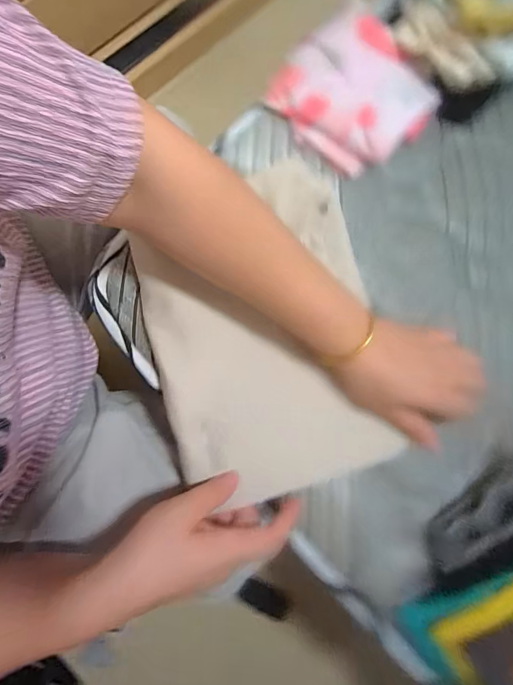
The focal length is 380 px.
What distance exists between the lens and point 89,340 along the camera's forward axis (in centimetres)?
46.5

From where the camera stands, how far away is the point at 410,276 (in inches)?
17.40

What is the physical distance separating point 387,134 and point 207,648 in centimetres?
124.4

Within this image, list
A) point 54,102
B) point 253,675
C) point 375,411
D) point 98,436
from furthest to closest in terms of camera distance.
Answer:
point 253,675 → point 98,436 → point 375,411 → point 54,102

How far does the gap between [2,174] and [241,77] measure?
53.67 inches

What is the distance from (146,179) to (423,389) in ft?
0.953

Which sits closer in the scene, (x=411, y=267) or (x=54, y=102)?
(x=54, y=102)

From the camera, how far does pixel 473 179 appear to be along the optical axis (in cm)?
45.1

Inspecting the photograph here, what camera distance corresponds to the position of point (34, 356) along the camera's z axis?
33.8cm

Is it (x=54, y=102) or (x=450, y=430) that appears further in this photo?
(x=450, y=430)

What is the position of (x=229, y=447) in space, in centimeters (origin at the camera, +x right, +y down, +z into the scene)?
(-3.0, 9.3, 37.3)

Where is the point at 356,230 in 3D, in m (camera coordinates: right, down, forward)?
(0.109, -0.132, 0.428)

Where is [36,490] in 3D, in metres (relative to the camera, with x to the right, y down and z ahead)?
(-0.232, 0.149, 0.392)

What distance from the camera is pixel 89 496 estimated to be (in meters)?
0.398

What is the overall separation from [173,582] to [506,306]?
1.438ft

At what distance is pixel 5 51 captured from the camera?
0.516 ft

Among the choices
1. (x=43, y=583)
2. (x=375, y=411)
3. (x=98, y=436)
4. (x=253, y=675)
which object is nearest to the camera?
(x=43, y=583)

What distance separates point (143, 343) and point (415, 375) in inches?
10.25

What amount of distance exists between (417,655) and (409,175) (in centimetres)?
47.8

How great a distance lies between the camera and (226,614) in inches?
45.26

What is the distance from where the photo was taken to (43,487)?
39.4 centimetres

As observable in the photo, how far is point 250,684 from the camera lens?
3.373 ft
